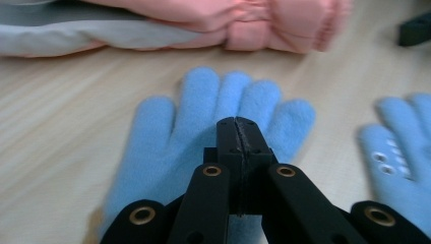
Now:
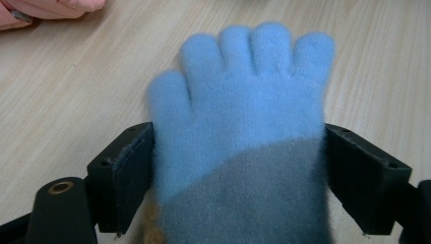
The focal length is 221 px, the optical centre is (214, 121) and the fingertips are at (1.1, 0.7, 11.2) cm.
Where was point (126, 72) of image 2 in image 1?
[332, 107]
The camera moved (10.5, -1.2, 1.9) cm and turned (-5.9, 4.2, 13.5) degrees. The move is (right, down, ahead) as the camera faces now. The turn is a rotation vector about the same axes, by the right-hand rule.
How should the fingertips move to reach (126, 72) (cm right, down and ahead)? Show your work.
In image 1: (332, 107)
Lens distortion: small
With the camera's turn undone = (332, 107) rotated by (5.9, -4.2, -13.5) degrees = (305, 60)
Disparity in x = 305 - 126 = 179 px
Pixels from centre = 305 - 214 = 91 px
Depth = (focal length × move right - pixels from centre × move ahead) / disparity = (221 × 10.5 - 91 × 1.9) / 179 = (2320.5 - 172.9) / 179 = 2147.6 / 179 = 12.0 cm
Right of the camera = (x - centre x) × depth / focal length = (126 - 214) × 12.0 / 221 = -4.8 cm
Down from the camera = (y - centre y) × depth / focal length = (72 - 121) × 12.0 / 221 = -2.7 cm
From the fingertips = (right, down, depth) - fingertips = (-4.8, -2.7, 12.0) - (1.1, 0.7, 11.2) = (-5.9, -3.4, 0.8) cm
Would closing now pinch that exact spot? no
